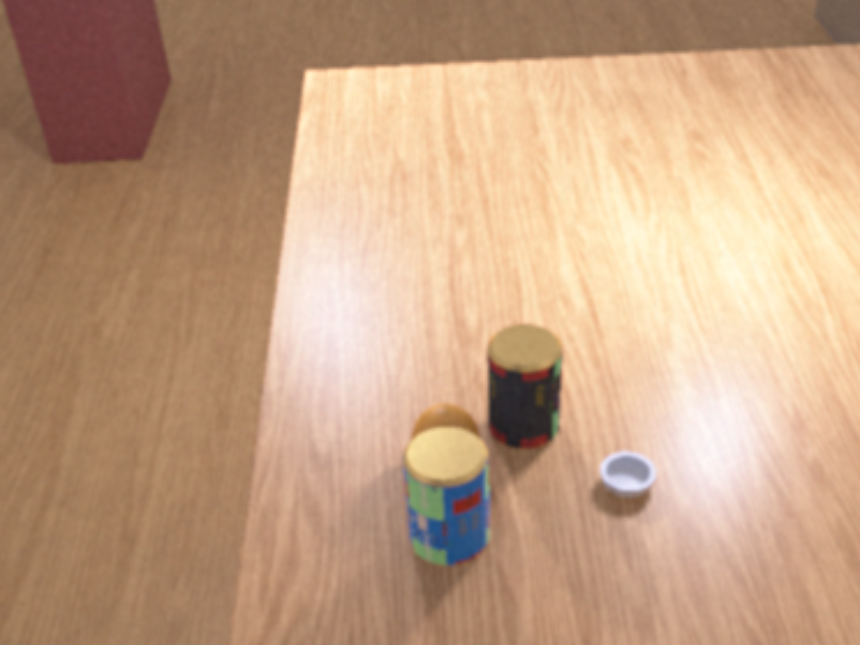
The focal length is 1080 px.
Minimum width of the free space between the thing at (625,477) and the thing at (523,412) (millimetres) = 65
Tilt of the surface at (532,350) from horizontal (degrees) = 0
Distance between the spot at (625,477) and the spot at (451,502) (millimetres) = 216
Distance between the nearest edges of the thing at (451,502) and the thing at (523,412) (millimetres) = 96
